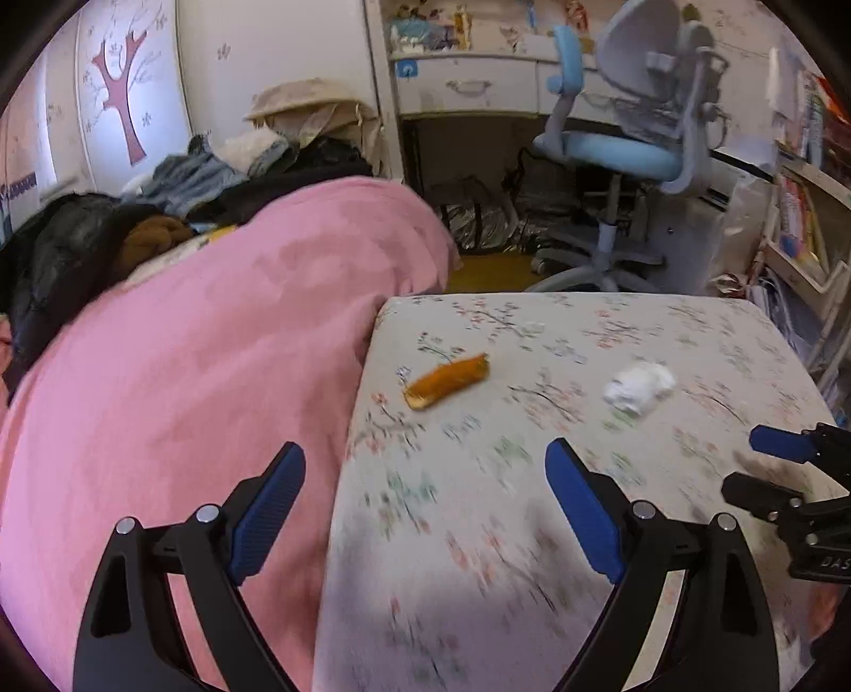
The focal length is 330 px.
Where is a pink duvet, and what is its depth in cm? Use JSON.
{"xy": [186, 372], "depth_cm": 18.2}
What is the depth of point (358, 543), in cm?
14.9
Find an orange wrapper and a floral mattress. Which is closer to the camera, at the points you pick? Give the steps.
Orange wrapper: pixel (446, 380), depth ≈ 21.6 cm
Floral mattress: pixel (478, 505), depth ≈ 16.2 cm
Comparison: 16.2 < 21.6
Closer: floral mattress
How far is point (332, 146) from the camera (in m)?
0.672
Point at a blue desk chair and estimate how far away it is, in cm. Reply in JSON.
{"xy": [627, 154], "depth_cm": 49.7}
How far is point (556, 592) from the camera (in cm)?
12.1
